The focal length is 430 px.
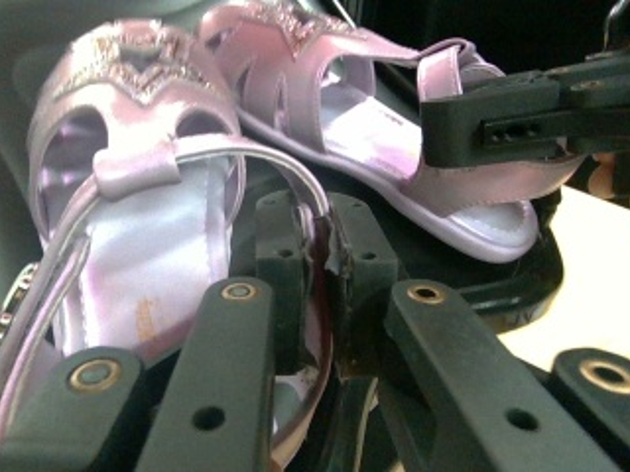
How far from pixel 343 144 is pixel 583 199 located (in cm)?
39.0

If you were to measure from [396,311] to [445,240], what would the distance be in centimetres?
11.9

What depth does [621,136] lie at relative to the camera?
0.406 feet

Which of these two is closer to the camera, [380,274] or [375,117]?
[380,274]

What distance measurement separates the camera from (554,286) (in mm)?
204

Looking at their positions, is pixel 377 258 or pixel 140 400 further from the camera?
pixel 377 258

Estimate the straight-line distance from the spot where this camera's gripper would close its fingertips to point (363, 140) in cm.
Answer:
10.5

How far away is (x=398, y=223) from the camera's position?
0.19m

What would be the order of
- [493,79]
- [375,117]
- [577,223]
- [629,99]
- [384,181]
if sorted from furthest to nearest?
[577,223] → [375,117] → [384,181] → [493,79] → [629,99]

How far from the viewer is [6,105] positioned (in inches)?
6.12

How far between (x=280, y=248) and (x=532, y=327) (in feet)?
0.96

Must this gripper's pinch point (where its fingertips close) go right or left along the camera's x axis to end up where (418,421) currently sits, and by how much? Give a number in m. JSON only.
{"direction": "right", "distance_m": 0.020}

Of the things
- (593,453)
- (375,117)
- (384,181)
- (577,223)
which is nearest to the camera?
(593,453)

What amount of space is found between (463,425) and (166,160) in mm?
67

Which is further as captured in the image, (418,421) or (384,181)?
(384,181)

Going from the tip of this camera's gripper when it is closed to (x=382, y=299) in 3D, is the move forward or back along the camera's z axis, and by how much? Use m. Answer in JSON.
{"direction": "back", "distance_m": 0.024}

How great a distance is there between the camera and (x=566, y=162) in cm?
15.3

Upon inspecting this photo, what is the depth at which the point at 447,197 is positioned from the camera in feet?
0.56

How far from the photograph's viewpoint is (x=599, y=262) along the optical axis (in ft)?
1.28

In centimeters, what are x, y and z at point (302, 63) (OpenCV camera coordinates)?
(-0.5, -7.1, 17.6)

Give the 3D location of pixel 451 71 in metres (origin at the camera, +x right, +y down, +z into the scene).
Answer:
(0.048, -0.058, 0.155)

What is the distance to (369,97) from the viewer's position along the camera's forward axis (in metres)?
0.22

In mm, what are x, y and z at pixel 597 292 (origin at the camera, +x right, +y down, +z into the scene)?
(225, 45, 358)

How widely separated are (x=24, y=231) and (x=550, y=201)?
233 mm

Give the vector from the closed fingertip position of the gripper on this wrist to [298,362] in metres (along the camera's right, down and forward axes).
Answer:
(0.001, 0.030, -0.023)

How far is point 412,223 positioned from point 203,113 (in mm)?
117

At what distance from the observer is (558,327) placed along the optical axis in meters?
0.32
